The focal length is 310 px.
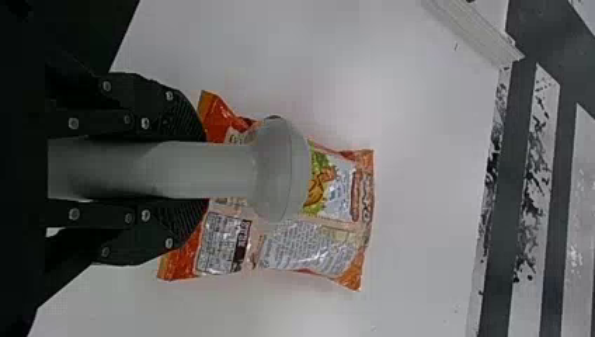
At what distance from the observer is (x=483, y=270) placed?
1816 mm

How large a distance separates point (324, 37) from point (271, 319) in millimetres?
355

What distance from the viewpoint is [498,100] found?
2010 mm

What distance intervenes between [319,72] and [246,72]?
0.10 meters

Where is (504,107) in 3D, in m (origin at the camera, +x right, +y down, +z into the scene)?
(1.365, -0.404, 2.042)

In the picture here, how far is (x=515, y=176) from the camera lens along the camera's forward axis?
6.767ft

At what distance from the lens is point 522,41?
221.7cm

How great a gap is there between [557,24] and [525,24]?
562 millimetres

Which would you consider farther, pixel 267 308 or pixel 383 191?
pixel 383 191

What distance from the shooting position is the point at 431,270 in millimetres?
476

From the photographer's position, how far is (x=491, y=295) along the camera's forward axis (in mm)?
1847

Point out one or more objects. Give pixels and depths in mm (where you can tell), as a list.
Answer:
- scanner (281,169)
- orange bag (309,246): 302 mm

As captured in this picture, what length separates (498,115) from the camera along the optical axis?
1999 mm

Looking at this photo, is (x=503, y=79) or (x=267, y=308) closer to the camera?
(x=267, y=308)

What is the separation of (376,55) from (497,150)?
191.2 cm

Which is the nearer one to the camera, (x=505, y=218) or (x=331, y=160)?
(x=331, y=160)

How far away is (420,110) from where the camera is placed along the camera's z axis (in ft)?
1.60

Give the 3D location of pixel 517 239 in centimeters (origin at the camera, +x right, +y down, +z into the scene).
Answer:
(144.4, 48.6, 203.1)
